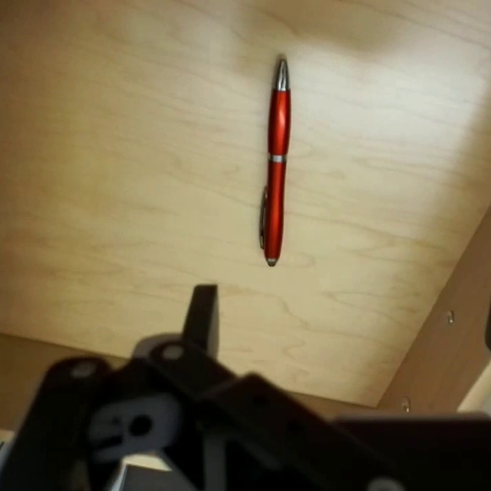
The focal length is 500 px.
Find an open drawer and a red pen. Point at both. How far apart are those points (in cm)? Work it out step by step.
Open drawer: at (110, 170), depth ≈ 32.3 cm
Red pen: at (277, 164), depth ≈ 30.8 cm
Difference across the image ≈ 10.7 cm
Depth difference = 32.3 - 30.8 = 1.5 cm
Total distance = √(difference across the image² + depth difference²) = √(10.7² + 1.5²) = 10.8 cm
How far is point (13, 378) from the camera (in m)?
0.37
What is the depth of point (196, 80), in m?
0.29
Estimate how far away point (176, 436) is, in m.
0.12
